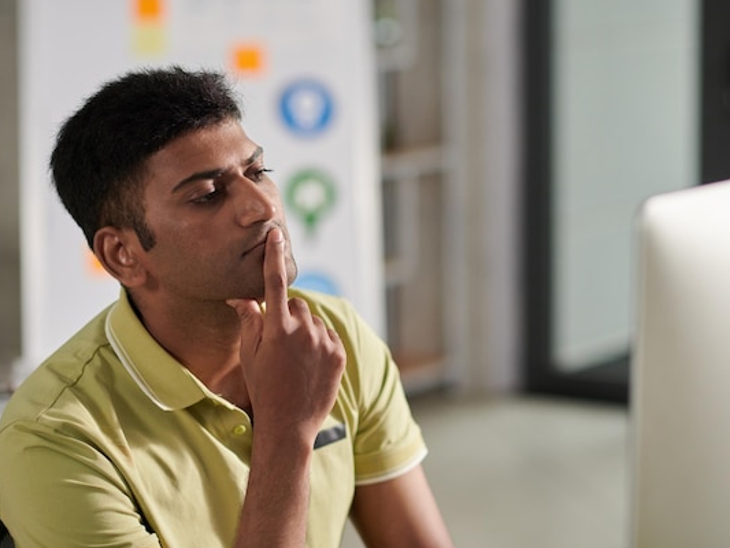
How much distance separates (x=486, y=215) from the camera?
4.60 meters

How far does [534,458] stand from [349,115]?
3.75 ft

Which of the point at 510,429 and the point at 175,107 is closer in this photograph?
the point at 175,107

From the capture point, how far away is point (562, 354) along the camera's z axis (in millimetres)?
4664

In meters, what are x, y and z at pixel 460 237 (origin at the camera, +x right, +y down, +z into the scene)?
(0.33, -0.12, 4.59)

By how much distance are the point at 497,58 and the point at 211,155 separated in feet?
10.4

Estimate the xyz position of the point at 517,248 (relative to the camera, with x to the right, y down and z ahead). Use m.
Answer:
(0.52, -0.09, 4.65)

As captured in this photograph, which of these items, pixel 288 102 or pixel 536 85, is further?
pixel 536 85

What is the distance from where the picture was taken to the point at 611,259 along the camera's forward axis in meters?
4.50

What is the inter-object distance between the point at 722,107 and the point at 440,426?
132cm

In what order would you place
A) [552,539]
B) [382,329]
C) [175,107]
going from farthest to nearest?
1. [382,329]
2. [552,539]
3. [175,107]

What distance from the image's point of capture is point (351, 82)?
12.5ft

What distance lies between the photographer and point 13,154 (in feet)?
12.3

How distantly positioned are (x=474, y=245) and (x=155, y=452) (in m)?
3.28

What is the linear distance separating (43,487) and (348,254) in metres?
2.57

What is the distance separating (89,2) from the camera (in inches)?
134

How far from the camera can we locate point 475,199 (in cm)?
458

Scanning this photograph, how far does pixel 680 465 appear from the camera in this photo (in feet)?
3.31

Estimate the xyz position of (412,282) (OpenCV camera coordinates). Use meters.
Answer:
(0.17, 0.03, 4.67)

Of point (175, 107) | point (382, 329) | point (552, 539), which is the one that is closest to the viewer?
point (175, 107)

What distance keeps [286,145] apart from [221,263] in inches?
90.0

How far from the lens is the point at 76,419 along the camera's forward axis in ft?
4.38

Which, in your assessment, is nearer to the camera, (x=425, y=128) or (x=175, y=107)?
(x=175, y=107)
